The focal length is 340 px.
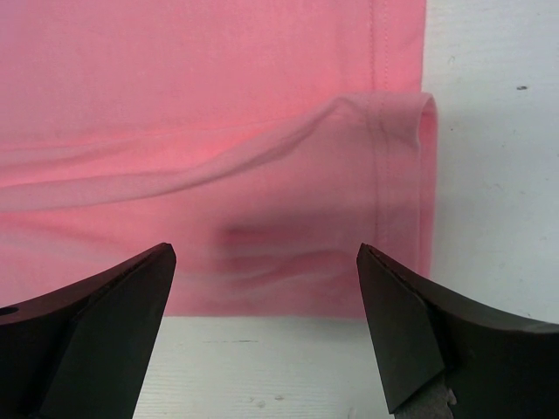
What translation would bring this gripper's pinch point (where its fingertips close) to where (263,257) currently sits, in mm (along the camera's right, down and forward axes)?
(-3, 8, 53)

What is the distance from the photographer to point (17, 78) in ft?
0.597

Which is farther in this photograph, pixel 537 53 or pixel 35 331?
pixel 537 53

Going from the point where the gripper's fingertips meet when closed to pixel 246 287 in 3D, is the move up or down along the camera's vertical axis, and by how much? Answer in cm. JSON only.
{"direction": "down", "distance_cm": 2.8}

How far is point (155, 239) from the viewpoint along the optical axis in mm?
206

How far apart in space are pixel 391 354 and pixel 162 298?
0.286 ft

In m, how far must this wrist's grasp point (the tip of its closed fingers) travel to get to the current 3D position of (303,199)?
0.049

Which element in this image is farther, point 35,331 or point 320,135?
point 320,135

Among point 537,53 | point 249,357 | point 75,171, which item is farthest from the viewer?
point 249,357

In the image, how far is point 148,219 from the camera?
202mm

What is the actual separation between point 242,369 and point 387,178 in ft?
0.529

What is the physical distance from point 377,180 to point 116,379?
5.63 inches

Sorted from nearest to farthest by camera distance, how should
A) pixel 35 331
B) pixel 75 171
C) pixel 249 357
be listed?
1. pixel 35 331
2. pixel 75 171
3. pixel 249 357

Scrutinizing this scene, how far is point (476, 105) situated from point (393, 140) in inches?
1.61

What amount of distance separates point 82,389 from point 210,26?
156mm

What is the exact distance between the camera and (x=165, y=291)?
140 millimetres

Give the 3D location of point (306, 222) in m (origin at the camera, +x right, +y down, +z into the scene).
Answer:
(0.015, 0.004, 0.192)

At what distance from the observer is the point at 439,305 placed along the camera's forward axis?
82 mm

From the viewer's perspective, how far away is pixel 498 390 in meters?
0.059

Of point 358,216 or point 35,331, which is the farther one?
point 358,216

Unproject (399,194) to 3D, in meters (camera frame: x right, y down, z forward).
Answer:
(0.063, -0.011, 0.179)

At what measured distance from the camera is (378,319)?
0.120 m

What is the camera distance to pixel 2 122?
7.55 inches

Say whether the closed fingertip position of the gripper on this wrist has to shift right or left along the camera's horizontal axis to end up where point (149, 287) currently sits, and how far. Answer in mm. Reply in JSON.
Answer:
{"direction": "left", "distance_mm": 40}

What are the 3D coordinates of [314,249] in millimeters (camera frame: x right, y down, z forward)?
(20, 20, 197)

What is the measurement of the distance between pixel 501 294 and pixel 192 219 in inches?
7.18

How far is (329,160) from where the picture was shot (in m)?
0.178
